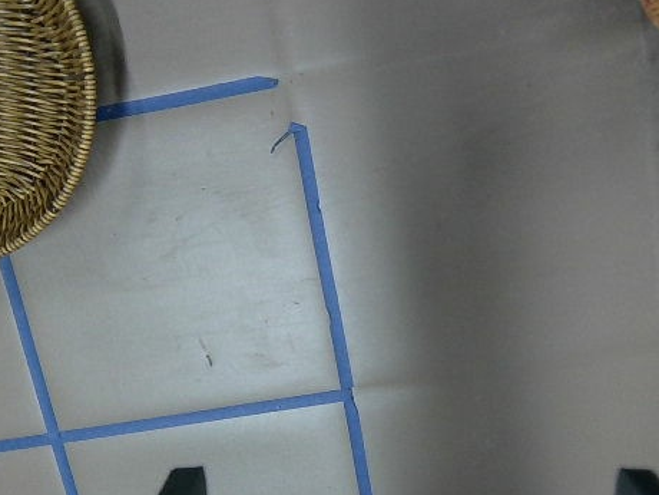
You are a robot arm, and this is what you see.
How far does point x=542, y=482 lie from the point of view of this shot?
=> ~20.0 inches
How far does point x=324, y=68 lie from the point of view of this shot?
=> ~18.2 inches
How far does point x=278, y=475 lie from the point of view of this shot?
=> ~20.5 inches
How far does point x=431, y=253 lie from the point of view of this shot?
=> ~18.9 inches
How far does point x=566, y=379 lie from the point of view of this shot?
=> ~19.3 inches
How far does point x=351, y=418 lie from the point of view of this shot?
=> ~20.0 inches
